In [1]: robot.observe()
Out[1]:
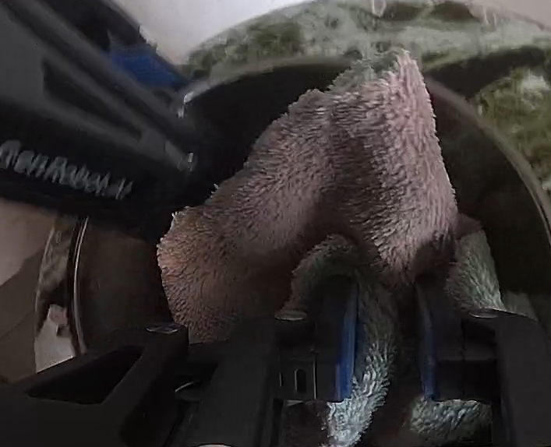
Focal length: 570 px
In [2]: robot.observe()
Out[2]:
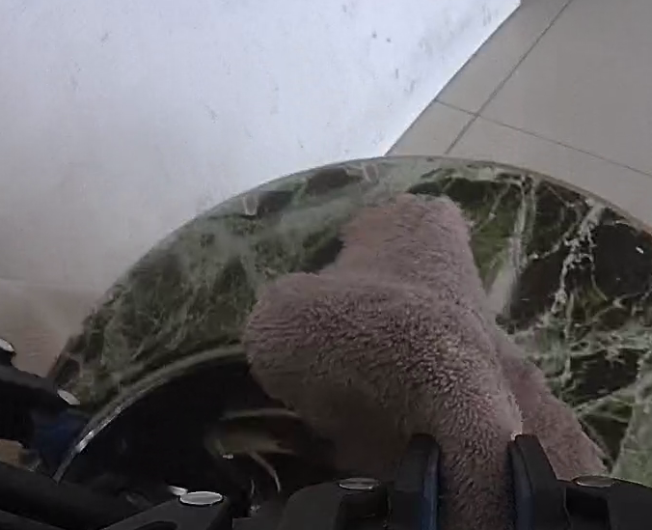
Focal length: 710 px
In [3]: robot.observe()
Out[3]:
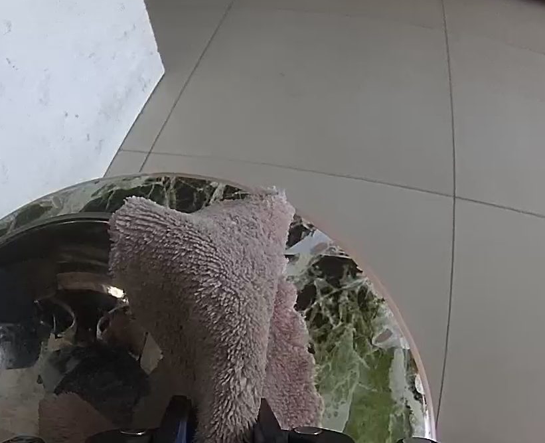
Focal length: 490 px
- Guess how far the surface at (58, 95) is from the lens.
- Along the camera's viewing axis, the surface at (58, 95) is 80.7 centimetres out.
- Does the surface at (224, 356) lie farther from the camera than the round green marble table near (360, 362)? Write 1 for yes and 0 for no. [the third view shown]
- 0
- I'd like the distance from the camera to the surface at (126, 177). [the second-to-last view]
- Seen from the camera, the surface at (126, 177) lies at a depth of 68.0 centimetres.
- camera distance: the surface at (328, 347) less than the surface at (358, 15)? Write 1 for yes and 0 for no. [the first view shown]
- 1
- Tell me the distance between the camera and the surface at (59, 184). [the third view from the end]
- From where the picture was taken, the surface at (59, 184) is about 9.7 centimetres away.
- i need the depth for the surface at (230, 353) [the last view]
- The estimated depth of the surface at (230, 353) from the camera is 12.5 centimetres.
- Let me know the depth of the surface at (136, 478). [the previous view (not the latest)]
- The range from the camera to the surface at (136, 478) is 19.6 centimetres.
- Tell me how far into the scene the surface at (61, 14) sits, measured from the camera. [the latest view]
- The camera is separated from the surface at (61, 14) by 76.5 centimetres.
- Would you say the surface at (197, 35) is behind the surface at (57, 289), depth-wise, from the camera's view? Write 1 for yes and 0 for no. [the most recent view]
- 1
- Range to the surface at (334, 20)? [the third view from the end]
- Seen from the camera, the surface at (334, 20) lies at a depth of 26.1 centimetres.
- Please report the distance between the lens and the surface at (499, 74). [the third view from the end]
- By my estimate, the surface at (499, 74) is 24.4 centimetres from the camera.
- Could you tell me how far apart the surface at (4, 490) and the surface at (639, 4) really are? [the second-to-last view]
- Straight-line distance, the surface at (4, 490) to the surface at (639, 4): 127.4 centimetres.
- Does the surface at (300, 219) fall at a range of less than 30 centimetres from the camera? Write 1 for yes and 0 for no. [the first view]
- 1
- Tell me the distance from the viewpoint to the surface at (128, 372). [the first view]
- The range from the camera to the surface at (128, 372) is 8.9 centimetres.
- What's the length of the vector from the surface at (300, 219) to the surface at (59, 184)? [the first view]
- In the real scene, the surface at (300, 219) and the surface at (59, 184) are separated by 6.5 centimetres, point to point.
